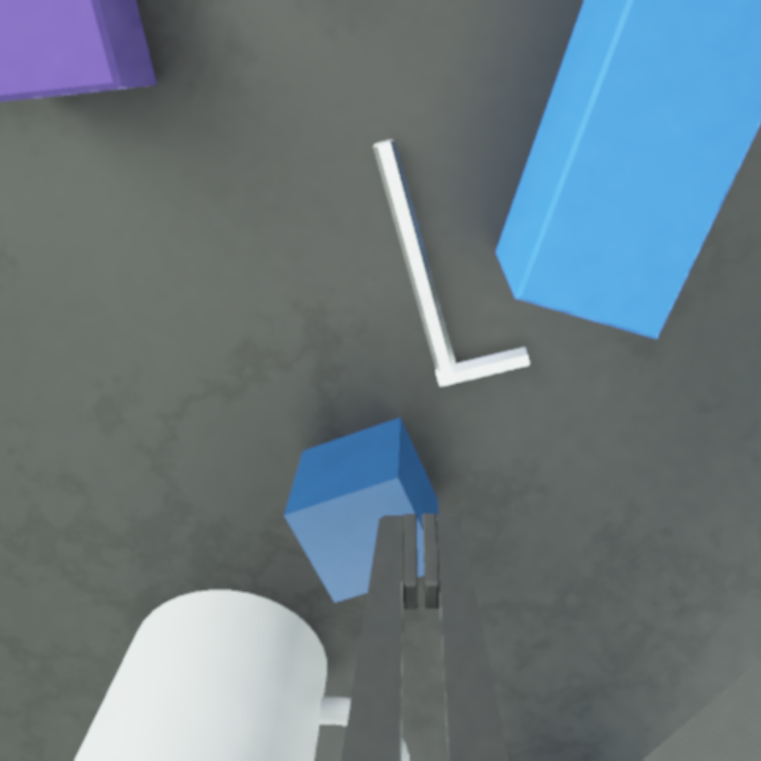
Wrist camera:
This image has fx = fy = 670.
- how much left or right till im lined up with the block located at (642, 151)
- right by 2.0 in
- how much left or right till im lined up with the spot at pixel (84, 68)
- left by 3.2 in
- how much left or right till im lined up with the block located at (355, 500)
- left by 0.7 in
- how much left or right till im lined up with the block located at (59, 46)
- left by 3.4 in
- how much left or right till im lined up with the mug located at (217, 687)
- left by 2.7 in
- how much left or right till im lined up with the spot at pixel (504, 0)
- right by 1.0 in
